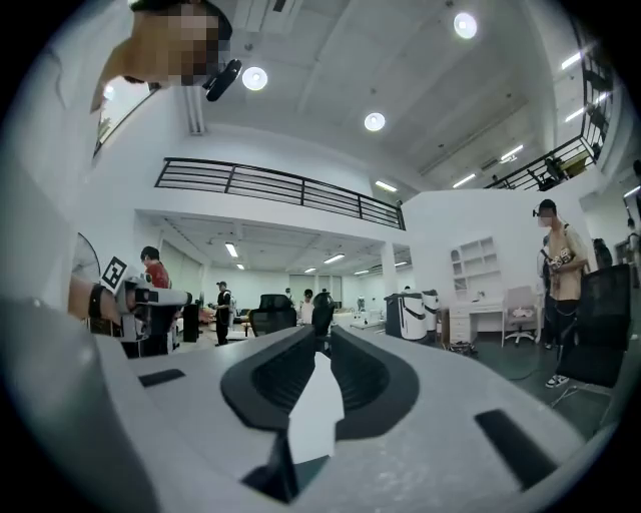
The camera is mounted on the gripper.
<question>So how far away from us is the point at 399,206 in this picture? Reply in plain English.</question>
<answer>The estimated depth of the point at 399,206 from the camera is 4.39 meters.</answer>
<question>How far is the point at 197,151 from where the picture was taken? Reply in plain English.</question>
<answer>The point at 197,151 is at a depth of 2.48 meters.</answer>
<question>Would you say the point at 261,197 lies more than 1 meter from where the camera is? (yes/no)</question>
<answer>yes</answer>
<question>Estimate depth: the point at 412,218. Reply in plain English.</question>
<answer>Along the camera's viewing axis, the point at 412,218 is 3.81 meters out.</answer>
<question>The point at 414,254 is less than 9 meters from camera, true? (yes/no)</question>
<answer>yes</answer>
